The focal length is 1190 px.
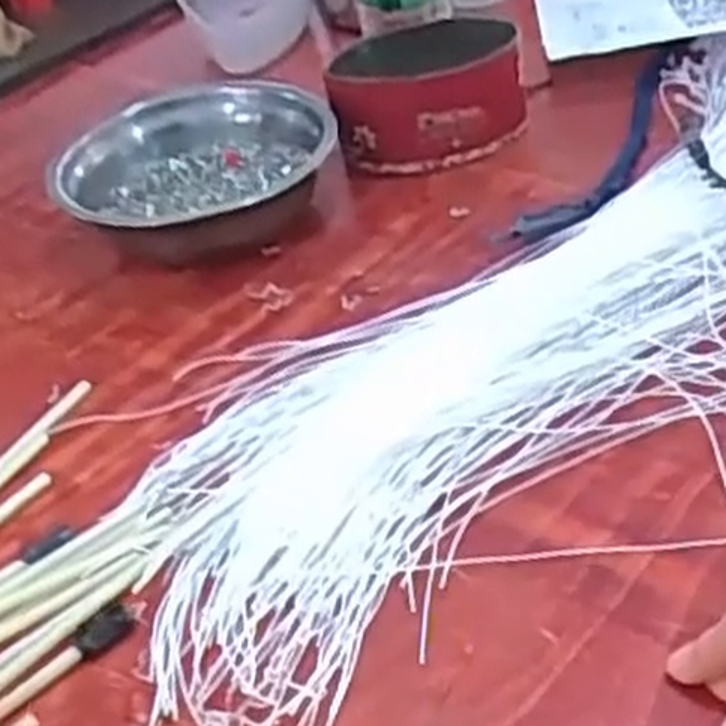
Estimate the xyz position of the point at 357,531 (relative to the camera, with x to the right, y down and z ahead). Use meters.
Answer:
(-0.002, 0.070, 0.493)

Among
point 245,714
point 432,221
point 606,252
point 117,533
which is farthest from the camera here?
point 432,221

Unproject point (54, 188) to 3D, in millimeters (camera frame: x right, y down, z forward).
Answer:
(-171, -97, 700)

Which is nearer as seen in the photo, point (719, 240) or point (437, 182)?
point (719, 240)

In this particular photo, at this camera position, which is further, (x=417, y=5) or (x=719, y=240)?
(x=417, y=5)

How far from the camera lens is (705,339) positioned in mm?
559

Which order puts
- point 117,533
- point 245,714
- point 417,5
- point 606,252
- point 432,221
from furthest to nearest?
point 417,5 → point 432,221 → point 606,252 → point 117,533 → point 245,714

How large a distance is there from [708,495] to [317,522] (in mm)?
164

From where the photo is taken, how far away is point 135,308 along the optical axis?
2.228ft

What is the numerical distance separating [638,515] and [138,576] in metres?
0.208

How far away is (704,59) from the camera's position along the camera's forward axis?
779mm

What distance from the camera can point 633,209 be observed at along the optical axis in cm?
64.3

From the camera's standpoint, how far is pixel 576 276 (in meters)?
0.593

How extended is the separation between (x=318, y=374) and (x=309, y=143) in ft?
0.704

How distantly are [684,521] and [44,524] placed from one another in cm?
28.0

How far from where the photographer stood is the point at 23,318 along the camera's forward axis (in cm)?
67.8

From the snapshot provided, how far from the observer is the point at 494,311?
0.577 metres

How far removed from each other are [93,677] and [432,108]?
40.2 centimetres

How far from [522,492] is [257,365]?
17.0 centimetres

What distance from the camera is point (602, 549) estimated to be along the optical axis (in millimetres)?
471

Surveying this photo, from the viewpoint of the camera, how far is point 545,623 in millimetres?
446

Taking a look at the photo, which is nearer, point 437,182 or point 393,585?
point 393,585

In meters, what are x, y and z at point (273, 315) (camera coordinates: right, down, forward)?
(-0.046, -0.024, 0.643)
